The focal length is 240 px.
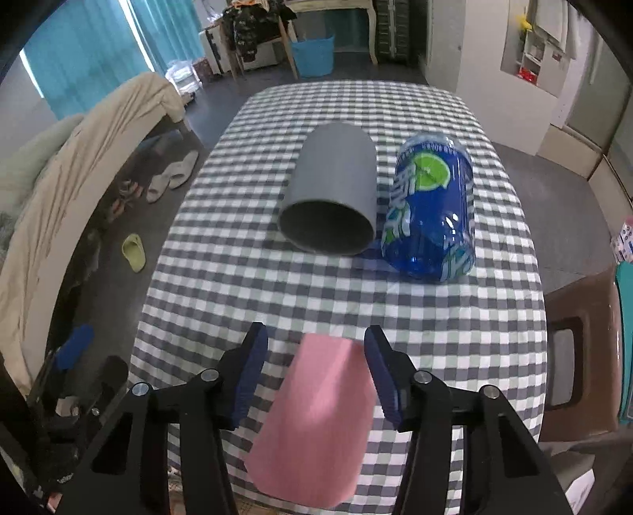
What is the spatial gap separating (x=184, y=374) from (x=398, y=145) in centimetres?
33.0

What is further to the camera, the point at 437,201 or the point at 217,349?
the point at 217,349

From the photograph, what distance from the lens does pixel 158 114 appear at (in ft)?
3.417

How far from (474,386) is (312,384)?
0.417 feet

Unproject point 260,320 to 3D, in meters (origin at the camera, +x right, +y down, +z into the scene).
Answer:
(-0.045, 0.043, 0.189)

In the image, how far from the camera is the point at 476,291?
169 millimetres

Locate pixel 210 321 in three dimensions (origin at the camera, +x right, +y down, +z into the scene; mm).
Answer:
(-92, 48, 194)

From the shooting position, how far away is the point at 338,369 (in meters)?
0.115

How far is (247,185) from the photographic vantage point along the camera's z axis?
258mm

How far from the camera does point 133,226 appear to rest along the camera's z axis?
101.7 cm

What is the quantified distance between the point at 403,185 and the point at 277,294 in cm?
12.9

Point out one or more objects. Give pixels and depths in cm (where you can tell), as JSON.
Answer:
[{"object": "brown stool", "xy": [582, 356]}, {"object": "grey cup", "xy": [332, 190], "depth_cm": 14.7}, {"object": "checked tablecloth", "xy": [317, 293], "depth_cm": 19.2}, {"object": "blue soda can", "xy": [431, 214], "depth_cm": 13.5}, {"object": "pink cloth", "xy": [317, 416], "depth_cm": 10.0}]

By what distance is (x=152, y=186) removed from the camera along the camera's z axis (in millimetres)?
1061

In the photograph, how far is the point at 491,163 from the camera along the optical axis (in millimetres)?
226

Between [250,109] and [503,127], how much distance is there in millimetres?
1287

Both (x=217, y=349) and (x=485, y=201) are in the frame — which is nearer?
(x=217, y=349)

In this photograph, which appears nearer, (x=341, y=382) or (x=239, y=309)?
(x=341, y=382)

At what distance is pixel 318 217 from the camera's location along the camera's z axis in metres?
0.208
